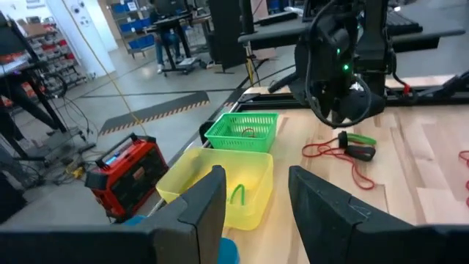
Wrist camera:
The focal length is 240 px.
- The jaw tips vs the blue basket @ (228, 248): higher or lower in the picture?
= higher
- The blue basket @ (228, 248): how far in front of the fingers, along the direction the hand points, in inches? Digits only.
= 5.3
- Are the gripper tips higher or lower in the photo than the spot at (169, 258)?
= higher
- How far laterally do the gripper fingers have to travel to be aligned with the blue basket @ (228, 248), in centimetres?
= left by 2.1
